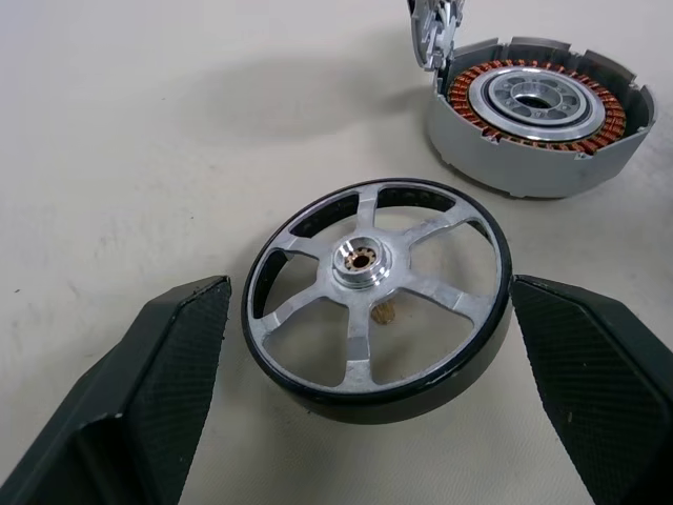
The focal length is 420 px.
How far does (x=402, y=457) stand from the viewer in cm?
11.4

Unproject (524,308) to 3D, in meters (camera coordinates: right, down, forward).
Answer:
(0.043, 0.012, 0.094)

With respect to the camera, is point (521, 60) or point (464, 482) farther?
point (521, 60)

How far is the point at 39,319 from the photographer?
14.9 centimetres

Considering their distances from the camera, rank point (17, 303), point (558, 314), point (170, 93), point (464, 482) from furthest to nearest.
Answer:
point (170, 93) > point (17, 303) > point (464, 482) > point (558, 314)

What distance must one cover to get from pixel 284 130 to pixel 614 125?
0.15 meters

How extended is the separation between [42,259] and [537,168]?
0.662 feet

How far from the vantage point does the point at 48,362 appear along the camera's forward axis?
0.14 meters

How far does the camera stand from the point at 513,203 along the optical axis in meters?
0.17

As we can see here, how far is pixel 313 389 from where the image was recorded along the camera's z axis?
105 mm

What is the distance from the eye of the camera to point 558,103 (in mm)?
182

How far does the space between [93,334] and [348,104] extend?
0.16m

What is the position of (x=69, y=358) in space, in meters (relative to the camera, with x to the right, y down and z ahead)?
(-0.091, 0.035, 0.139)

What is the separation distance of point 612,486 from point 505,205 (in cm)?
12.7

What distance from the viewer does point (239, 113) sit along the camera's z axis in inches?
8.64

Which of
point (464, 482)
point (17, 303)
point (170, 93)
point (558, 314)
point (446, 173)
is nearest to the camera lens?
point (558, 314)

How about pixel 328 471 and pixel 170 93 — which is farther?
pixel 170 93

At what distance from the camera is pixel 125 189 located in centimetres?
18.8

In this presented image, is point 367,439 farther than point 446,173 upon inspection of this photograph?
No

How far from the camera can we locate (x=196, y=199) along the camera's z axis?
0.18 metres

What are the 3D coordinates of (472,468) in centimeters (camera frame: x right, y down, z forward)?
(3.6, 5.7, 10.9)

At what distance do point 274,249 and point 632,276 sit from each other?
0.420 ft

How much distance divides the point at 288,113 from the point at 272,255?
4.20 inches
